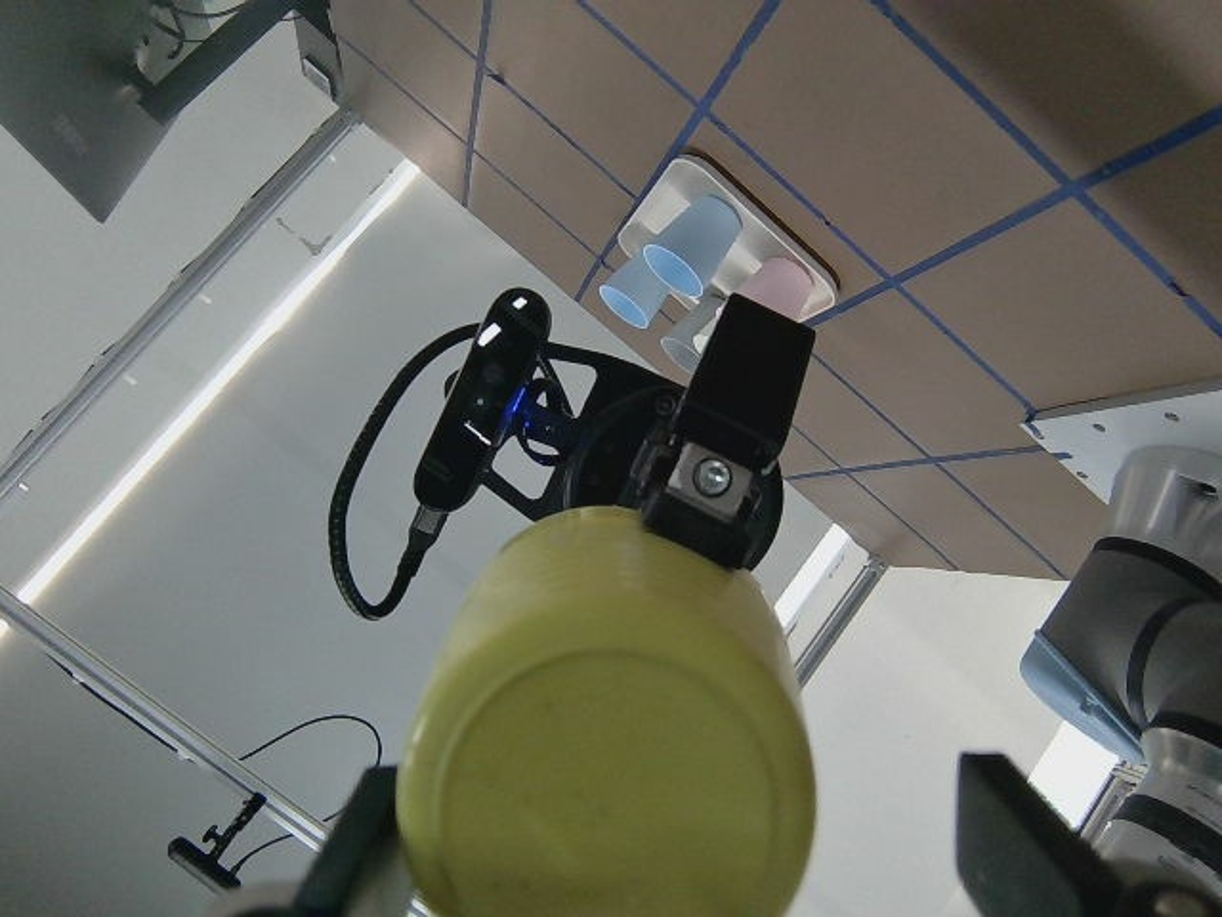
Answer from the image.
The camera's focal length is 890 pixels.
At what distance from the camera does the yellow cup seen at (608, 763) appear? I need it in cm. 12.9
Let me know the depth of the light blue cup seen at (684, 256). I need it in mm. 883
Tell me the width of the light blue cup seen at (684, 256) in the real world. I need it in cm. 6.4
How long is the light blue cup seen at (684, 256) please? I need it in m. 0.099
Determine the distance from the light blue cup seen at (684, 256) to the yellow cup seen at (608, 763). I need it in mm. 796
